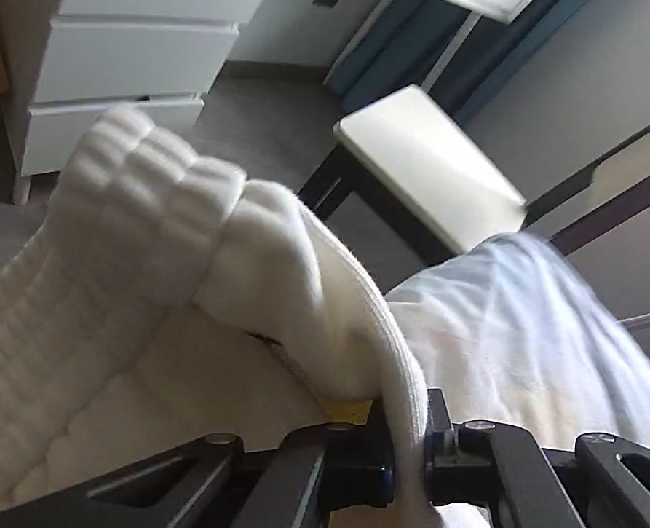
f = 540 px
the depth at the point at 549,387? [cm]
39.5 cm

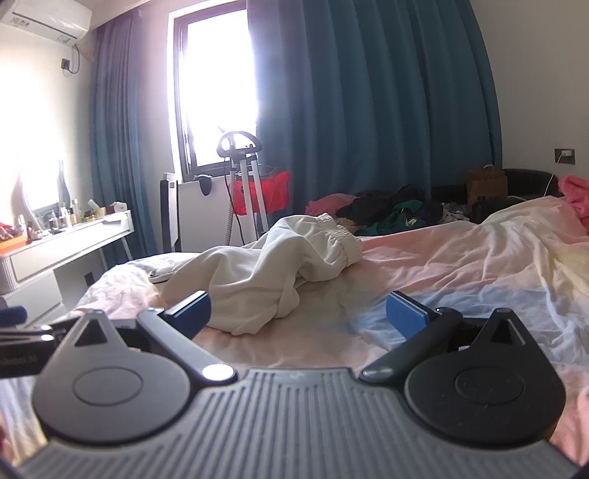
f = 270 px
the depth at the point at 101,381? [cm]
4.3 cm

